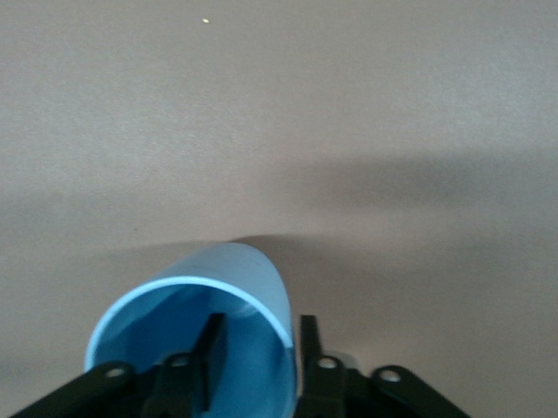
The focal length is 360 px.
(1) Quick one: depth of the spot at pixel (467, 210)?
Solution: ~22.2 cm
(2) Along the viewing direction, how far away is the spot at pixel (280, 328)?
Solution: ~12.9 cm
(3) I'd like to know the distance between the spot at pixel (361, 387) and the light-blue cup @ (234, 282).
Solution: ~5.7 cm
